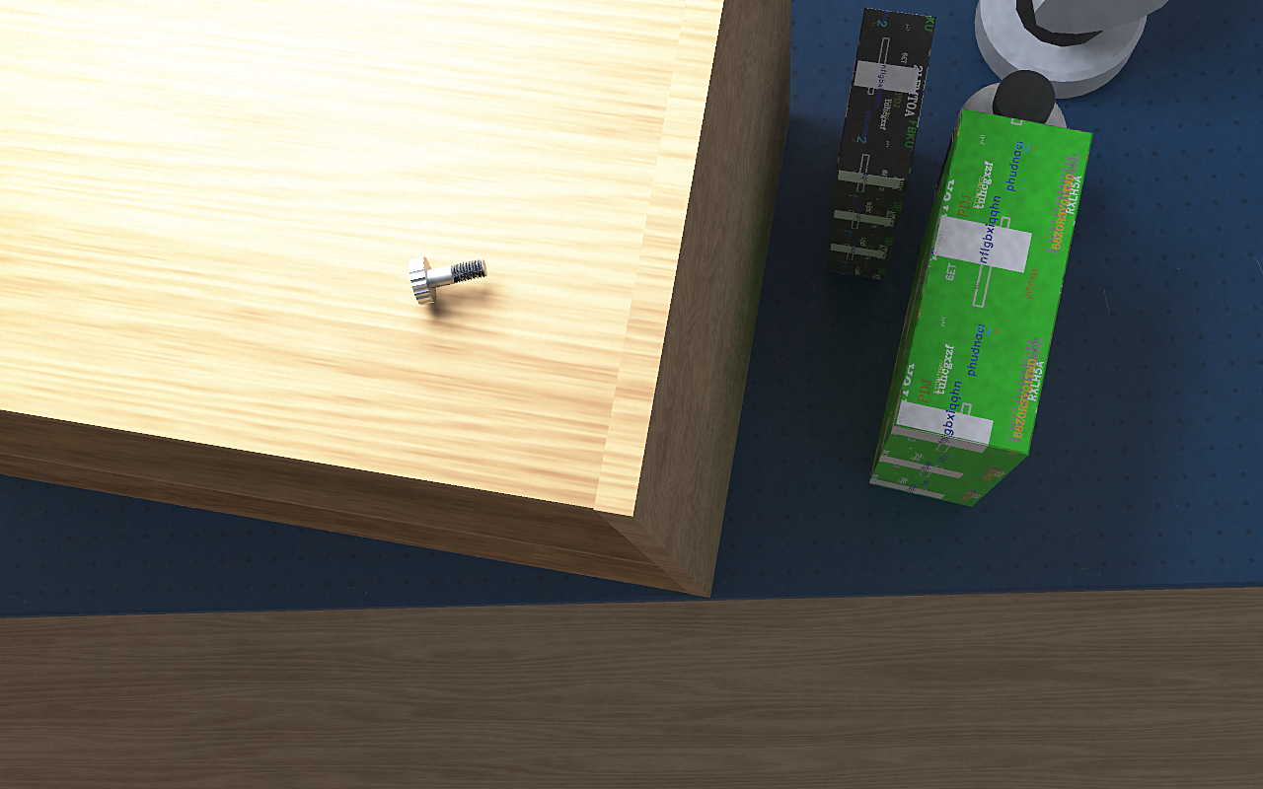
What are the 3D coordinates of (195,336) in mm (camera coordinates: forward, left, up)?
(461, 137, 18)

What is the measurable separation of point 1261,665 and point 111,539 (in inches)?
45.71

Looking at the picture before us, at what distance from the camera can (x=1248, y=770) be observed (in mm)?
1500

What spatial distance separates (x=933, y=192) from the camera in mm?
918

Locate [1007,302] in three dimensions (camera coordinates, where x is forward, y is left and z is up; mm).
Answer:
(687, -177, 43)

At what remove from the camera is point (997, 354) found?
68.3 cm

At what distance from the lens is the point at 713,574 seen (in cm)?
88.5

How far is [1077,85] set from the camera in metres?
0.90

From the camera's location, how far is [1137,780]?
1509 mm

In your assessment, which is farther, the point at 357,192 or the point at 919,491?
the point at 919,491

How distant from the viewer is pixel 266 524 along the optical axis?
0.92 meters

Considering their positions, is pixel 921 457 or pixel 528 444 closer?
pixel 528 444

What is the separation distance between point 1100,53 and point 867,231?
203 mm

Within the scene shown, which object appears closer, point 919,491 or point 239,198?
point 239,198

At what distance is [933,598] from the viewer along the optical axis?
1.56m

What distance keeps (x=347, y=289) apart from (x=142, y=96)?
0.10m

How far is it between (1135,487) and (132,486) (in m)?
0.62
